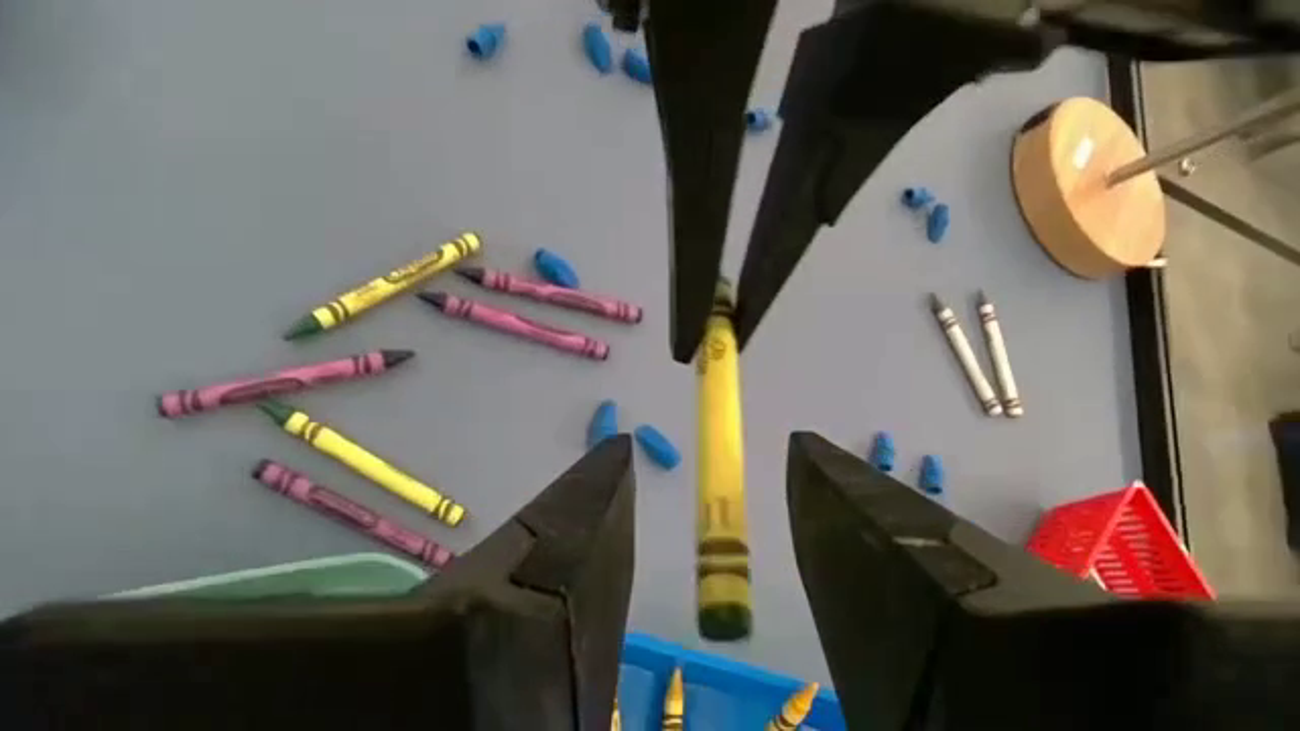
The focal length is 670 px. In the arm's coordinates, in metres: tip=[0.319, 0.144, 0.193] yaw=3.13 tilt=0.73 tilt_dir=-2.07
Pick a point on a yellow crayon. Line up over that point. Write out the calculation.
Yellow crayon: pixel (716, 478)
Spot straight below the gripper: (713, 474)
Error right in the image ≈ 0.000 m
Error up in the image ≈ -0.001 m
Image right, in the arm's axes = (cos(yaw), sin(yaw)) = (cos(3.13), sin(3.13)) = (-1.000, 0.012)
Image up, in the arm's axes = (-sin(yaw), cos(yaw)) = (-0.012, -1.000)
Move = error right · image right + error up · image up = 0.000 · (-1.000, 0.012) + (-0.001) · (-0.012, -1.000) = (0.000, 0.001) m
Target = tip + move = (0.319, 0.144) + (0.000, 0.001) = (0.319, 0.145) m
Distance to move = √(0.000² + 0.001²) = 0.001 m
Lined up to begin with (within 0.02 m)? 0.001 < 0.02, so yes
